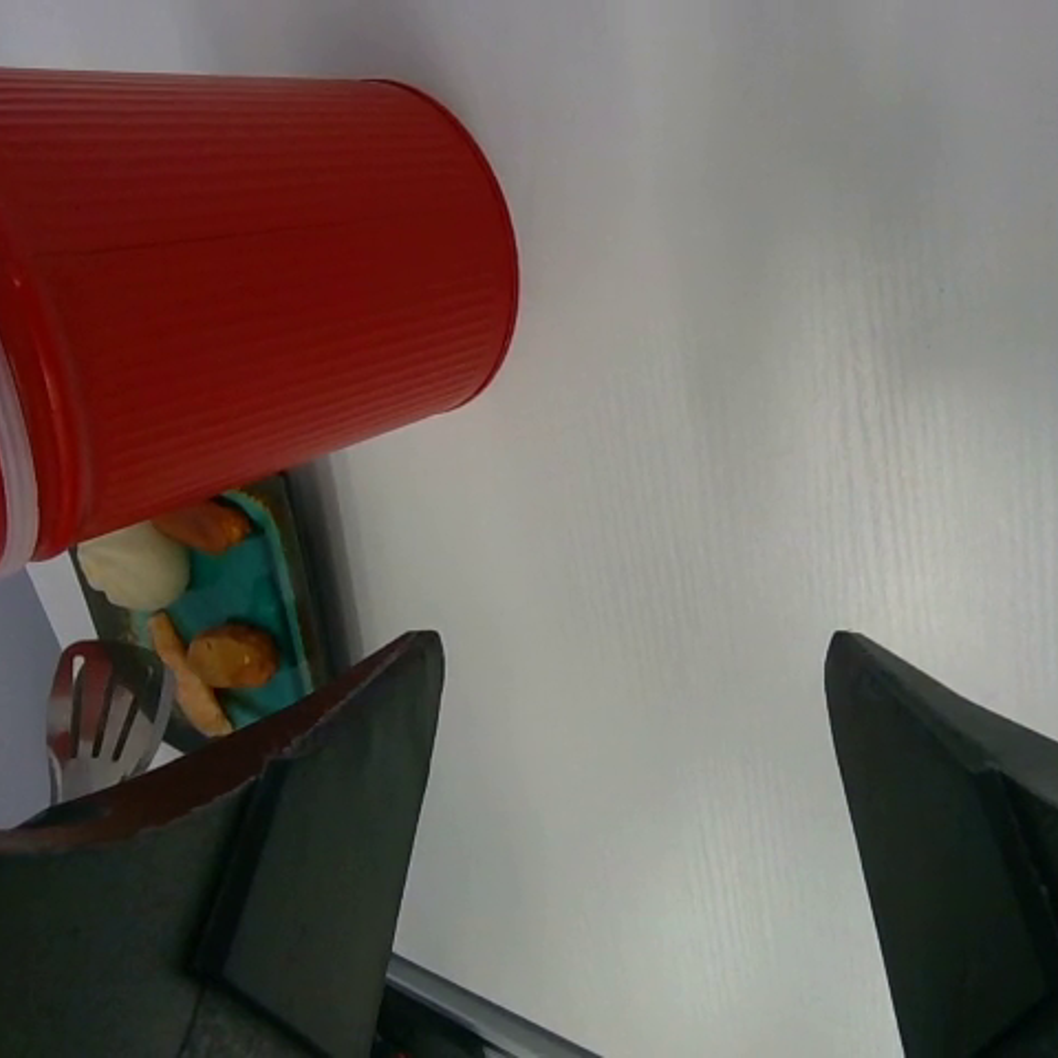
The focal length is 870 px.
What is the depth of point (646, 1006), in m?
0.369
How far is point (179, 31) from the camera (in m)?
0.302
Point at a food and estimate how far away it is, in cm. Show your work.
Position in the image: (232, 655)
Edges: (233, 624), (233, 686)
Size in the image = 686 - 624 = 62 px
Physical size ≈ 3.0 cm
Distance from the camera = focal length * physical size / size in the image = 870 * 3.0 / 62 = 42.1 cm
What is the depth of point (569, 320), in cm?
25.5
